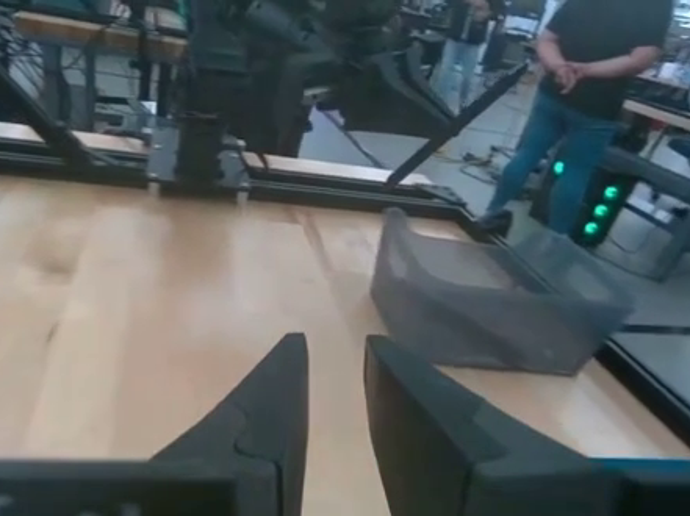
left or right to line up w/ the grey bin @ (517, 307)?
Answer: right
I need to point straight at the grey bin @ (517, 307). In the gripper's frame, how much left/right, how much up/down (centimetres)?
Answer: right by 17.4 cm, then down by 10.3 cm
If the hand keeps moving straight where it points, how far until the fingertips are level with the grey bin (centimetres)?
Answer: 26.6 cm
